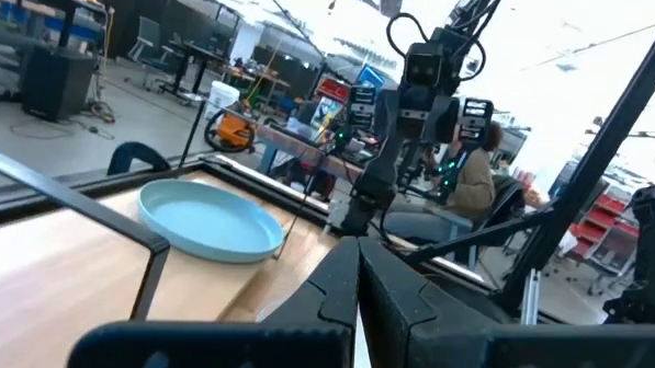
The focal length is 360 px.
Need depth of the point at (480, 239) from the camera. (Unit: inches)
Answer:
Maybe 29.4 in.
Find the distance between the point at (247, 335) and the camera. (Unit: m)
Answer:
That's 0.034 m.
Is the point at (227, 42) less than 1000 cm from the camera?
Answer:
yes
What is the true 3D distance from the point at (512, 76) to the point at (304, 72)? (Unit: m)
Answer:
Somewhere around 2.827 m.
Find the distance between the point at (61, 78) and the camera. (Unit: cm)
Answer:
The point at (61, 78) sits about 304.0 cm away.
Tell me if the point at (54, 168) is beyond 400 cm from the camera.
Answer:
no
